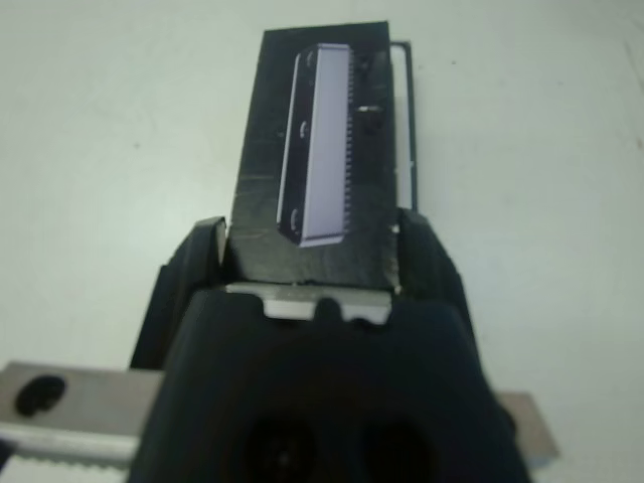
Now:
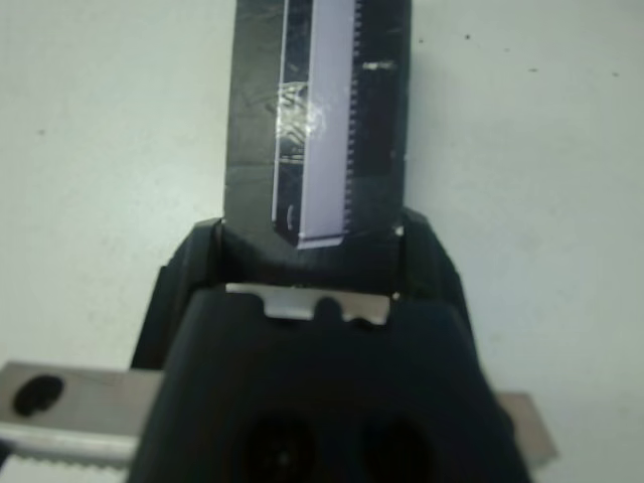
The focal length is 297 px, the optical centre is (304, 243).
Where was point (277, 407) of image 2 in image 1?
on the gripper
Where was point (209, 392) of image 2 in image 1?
on the gripper
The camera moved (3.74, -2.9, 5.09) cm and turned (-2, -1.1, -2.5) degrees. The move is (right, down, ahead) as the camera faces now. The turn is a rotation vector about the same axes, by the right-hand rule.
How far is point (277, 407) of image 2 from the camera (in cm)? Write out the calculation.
In image 1: it moves with the camera, so can't triangulate
Depth by eye ≈ 4.2 cm
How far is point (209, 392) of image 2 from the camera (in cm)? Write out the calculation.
In image 1: it moves with the camera, so can't triangulate
Depth by eye ≈ 4.3 cm
